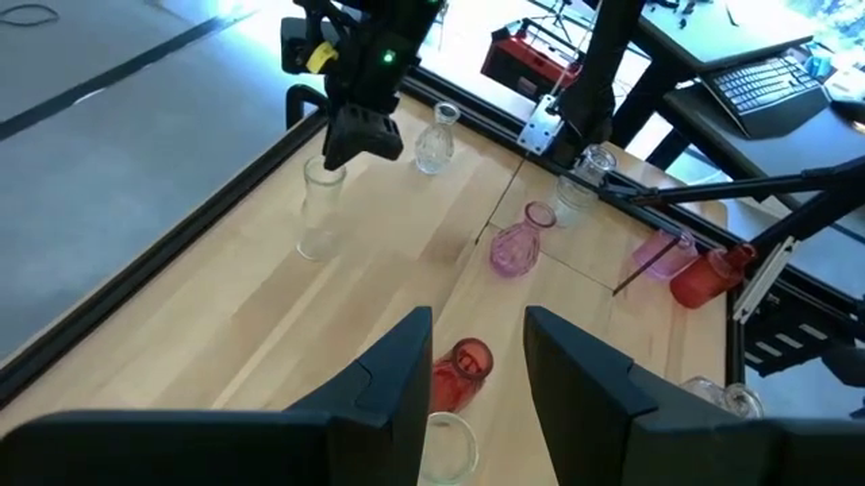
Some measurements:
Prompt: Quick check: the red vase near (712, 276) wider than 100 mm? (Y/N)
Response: N

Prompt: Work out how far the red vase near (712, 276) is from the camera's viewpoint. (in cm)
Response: 64

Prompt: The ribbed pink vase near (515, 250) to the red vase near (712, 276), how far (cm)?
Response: 33

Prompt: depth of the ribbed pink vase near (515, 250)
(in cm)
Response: 54

